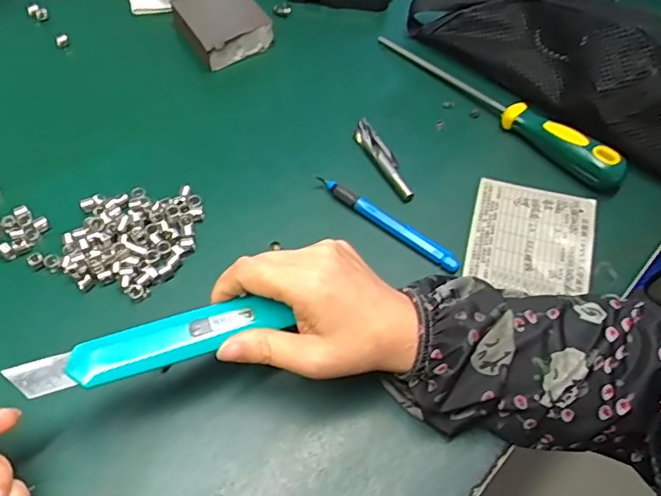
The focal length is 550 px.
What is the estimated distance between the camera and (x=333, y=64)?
1.690ft

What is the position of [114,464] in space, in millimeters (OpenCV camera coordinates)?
(-126, 126, 319)

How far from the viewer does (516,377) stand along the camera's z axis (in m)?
0.310

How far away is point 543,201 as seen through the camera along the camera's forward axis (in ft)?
1.433

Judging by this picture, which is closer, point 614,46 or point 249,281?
point 249,281

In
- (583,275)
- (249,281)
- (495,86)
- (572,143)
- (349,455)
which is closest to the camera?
(249,281)

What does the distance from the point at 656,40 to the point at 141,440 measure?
18.81 inches

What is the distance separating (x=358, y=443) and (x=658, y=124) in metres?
0.355

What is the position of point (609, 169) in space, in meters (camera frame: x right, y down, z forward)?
(0.222, -0.062, 0.437)

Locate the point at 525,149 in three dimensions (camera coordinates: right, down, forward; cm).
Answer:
(16.8, -8.5, 47.5)

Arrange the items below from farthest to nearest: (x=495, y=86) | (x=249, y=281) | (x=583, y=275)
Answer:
(x=495, y=86) > (x=583, y=275) > (x=249, y=281)

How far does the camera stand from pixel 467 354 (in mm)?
300

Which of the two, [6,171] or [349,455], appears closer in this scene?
[349,455]

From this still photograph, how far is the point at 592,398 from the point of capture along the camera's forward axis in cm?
31.2

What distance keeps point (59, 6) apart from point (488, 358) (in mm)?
519

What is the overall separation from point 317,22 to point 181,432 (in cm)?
41.4

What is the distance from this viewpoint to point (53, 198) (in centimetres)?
42.6

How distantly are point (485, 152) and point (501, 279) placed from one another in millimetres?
133

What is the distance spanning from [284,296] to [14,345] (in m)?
0.202

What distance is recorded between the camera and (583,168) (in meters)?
0.445

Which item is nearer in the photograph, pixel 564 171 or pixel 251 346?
pixel 251 346

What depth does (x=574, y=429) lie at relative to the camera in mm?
320

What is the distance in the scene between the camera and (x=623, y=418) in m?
0.308
